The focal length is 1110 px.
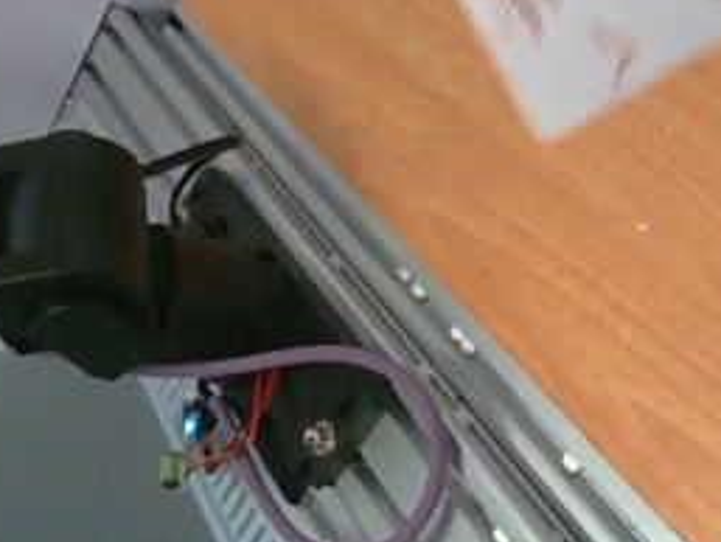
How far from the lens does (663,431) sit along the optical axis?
14.25 inches

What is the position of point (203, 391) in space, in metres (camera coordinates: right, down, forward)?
(-0.077, 0.059, 0.531)

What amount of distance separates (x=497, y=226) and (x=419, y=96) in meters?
0.08

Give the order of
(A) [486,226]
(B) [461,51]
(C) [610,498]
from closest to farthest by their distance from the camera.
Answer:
(C) [610,498], (A) [486,226], (B) [461,51]

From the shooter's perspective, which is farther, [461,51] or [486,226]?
[461,51]

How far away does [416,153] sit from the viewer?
0.48m

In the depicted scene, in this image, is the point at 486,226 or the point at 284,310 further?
the point at 284,310

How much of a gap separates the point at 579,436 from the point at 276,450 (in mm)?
151

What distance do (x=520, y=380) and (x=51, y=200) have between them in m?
0.19

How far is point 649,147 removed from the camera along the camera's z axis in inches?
15.48

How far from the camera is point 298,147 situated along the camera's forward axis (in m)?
0.55

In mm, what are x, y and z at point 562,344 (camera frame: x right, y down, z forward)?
(70, 26, 400)

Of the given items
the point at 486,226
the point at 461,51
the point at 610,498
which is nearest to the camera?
the point at 610,498

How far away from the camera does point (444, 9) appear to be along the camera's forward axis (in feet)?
1.61

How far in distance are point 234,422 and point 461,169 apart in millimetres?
155

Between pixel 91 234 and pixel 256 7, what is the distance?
235 millimetres

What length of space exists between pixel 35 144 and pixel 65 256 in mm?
56

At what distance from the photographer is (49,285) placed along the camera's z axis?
1.351 ft

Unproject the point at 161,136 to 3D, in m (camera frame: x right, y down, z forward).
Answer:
(-0.119, -0.080, 0.654)

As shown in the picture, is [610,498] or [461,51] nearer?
[610,498]

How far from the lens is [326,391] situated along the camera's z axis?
470mm

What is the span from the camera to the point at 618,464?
14.60 inches

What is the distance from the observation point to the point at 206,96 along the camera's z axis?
0.63 metres
